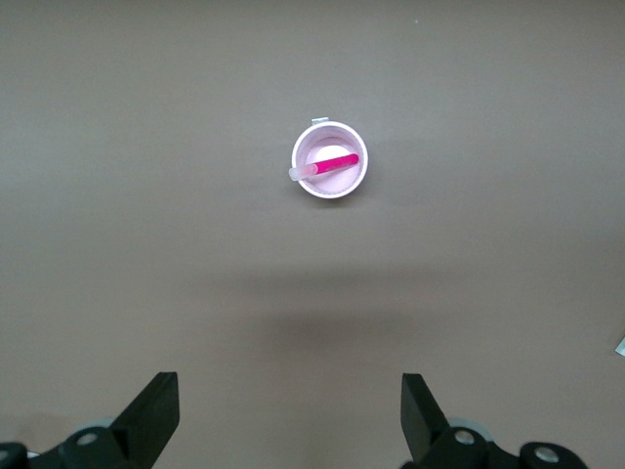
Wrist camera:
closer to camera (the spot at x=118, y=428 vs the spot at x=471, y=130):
the spot at x=118, y=428
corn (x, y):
not found
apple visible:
0
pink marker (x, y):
x=324, y=166
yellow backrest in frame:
0
